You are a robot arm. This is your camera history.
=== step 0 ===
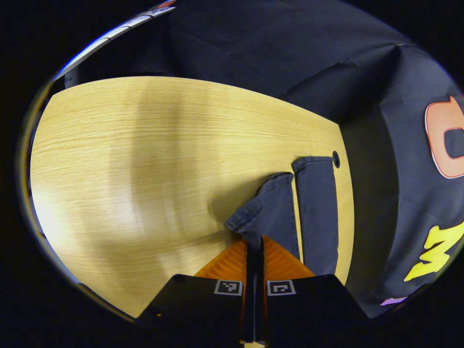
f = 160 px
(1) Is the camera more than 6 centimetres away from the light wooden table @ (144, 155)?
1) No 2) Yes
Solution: 2
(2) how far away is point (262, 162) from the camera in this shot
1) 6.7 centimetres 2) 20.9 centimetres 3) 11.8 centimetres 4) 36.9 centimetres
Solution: 2
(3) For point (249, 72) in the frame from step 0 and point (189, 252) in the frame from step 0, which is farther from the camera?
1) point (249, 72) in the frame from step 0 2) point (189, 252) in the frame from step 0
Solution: 1
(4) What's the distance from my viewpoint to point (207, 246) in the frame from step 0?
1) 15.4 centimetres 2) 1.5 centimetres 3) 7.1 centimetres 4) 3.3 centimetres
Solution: 1
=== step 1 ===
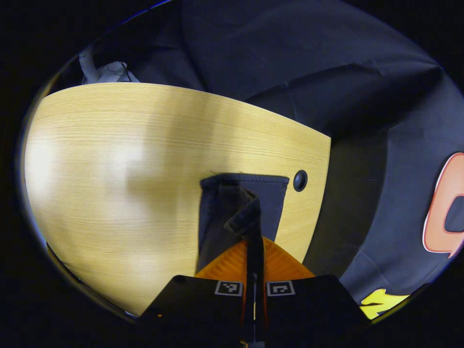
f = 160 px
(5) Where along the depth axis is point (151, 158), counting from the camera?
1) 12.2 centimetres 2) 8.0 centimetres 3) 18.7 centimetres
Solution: 3
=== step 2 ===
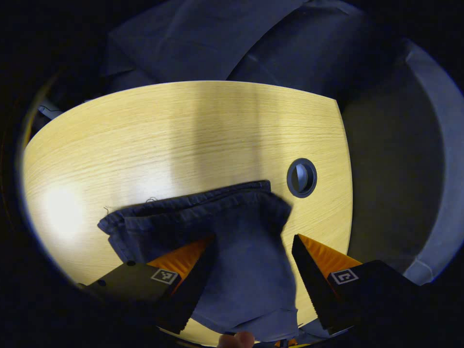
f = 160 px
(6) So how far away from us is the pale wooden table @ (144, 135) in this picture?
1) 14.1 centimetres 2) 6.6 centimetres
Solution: 1
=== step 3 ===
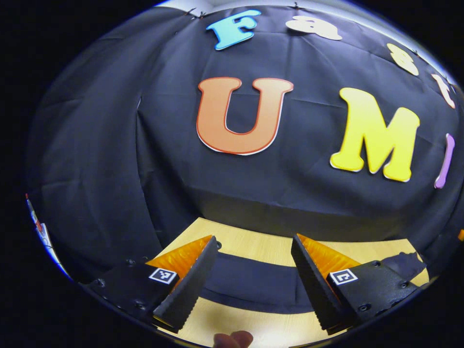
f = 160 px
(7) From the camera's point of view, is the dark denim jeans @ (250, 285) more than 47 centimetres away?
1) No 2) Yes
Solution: 1
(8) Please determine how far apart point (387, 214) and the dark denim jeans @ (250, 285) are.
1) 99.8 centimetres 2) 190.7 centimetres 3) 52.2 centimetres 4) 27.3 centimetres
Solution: 3
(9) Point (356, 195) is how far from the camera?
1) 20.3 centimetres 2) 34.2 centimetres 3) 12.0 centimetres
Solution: 2
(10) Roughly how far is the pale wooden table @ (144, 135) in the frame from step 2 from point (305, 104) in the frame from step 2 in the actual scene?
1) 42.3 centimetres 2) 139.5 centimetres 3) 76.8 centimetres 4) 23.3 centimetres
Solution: 4
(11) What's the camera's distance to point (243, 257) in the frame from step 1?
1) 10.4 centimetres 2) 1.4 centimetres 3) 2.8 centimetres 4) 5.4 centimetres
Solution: 1
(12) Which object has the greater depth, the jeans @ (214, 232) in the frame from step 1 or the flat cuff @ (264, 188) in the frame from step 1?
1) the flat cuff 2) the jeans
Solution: 1
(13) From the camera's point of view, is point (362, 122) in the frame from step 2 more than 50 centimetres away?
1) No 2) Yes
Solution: 1
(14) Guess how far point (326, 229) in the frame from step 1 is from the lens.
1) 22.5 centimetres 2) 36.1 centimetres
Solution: 2
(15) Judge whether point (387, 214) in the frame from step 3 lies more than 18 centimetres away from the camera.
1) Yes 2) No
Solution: 1
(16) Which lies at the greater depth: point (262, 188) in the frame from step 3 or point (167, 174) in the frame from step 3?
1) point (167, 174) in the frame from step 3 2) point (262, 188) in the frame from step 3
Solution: 1
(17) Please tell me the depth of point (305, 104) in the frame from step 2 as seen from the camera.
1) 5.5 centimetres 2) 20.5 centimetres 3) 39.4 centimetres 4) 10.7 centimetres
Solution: 2
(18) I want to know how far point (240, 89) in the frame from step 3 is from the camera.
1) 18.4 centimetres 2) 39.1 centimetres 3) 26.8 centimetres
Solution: 2
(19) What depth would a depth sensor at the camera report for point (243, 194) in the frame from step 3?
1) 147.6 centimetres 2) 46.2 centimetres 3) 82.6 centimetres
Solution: 2
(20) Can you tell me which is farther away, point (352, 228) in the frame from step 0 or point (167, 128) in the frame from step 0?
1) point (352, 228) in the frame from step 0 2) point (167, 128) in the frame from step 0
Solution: 1
